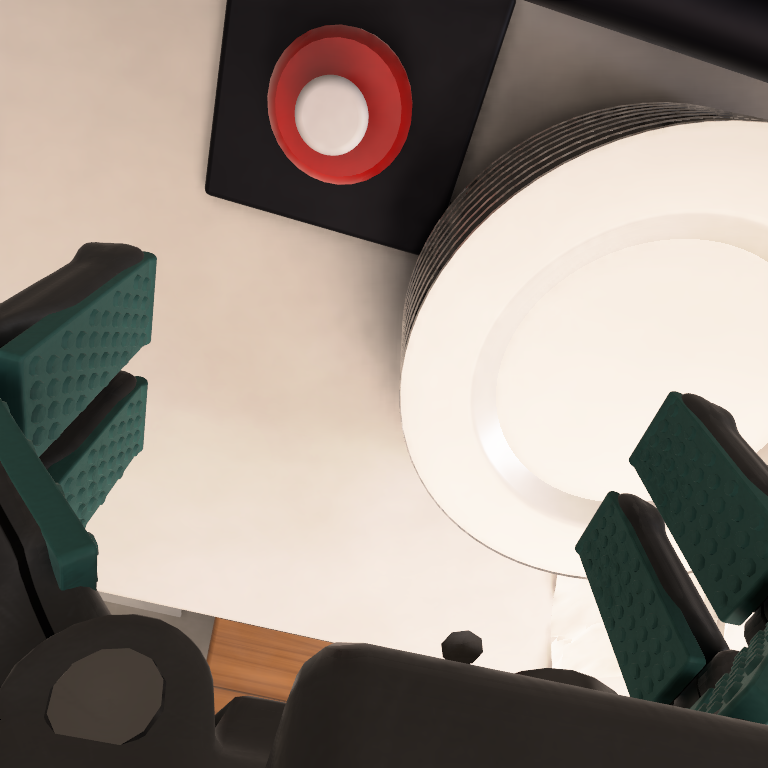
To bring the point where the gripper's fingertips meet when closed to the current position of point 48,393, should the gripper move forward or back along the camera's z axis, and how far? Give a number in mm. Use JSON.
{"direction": "back", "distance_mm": 48}

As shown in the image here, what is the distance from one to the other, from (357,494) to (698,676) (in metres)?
0.360

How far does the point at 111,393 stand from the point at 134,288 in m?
0.025

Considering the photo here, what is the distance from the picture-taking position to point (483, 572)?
49.5 cm

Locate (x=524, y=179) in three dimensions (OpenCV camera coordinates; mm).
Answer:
(61, -89, 254)

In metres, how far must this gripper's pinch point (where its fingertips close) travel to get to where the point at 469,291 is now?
0.150

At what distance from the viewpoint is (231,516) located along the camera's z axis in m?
0.476

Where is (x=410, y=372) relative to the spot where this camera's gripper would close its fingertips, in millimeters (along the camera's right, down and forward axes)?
(11, -14, 158)

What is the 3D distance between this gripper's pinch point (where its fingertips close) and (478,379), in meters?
0.170

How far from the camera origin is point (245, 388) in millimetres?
414

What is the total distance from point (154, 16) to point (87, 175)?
9.7cm

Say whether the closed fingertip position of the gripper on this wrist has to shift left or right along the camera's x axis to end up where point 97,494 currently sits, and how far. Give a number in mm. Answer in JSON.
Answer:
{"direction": "left", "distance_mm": 61}

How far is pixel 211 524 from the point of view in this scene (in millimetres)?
482

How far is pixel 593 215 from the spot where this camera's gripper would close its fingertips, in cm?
16.7

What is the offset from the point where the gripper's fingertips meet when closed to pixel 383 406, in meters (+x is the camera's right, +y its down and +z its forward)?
(-0.003, 0.008, 0.281)

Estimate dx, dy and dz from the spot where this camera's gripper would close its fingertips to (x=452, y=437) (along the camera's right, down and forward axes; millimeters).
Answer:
(35, 21, 178)

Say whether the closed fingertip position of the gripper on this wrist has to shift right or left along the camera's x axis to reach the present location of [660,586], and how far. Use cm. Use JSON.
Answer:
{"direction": "right", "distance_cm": 5.4}

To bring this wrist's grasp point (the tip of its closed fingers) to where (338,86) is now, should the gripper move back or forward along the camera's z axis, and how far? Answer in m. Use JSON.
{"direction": "forward", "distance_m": 0.109}

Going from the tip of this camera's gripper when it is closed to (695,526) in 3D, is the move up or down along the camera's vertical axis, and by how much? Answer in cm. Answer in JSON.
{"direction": "down", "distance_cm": 1.9}

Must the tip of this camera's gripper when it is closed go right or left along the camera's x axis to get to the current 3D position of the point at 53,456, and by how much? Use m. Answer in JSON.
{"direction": "left", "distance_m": 0.061}
